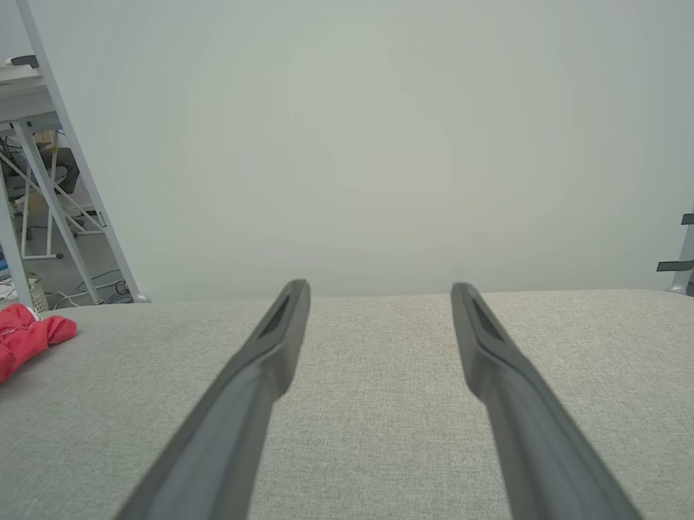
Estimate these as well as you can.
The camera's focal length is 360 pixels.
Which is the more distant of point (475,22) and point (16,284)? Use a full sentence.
Of point (475,22) and point (16,284), the more distant from the viewpoint is point (16,284).
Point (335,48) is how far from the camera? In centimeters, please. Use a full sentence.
Point (335,48) has a depth from the camera of 57.9 cm.
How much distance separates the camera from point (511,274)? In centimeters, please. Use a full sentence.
The distance from the camera to point (511,274) is 68.8 cm.
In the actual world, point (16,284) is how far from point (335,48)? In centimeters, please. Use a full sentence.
The real-world distance between point (16,284) and point (335,48) is approximately 125.2 cm.
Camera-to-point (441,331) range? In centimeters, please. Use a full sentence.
In camera coordinates, point (441,331) has a depth of 39.8 cm.
